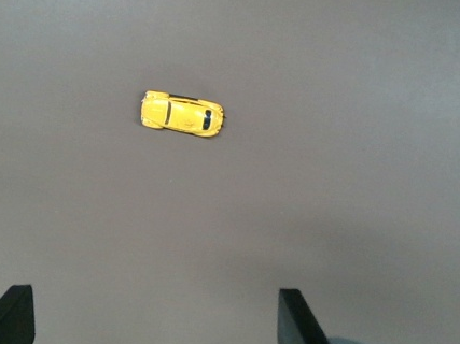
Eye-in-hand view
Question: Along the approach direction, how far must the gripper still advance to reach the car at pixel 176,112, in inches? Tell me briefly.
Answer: The axial distance from the jaws to the car at pixel 176,112 is 14.8 in.

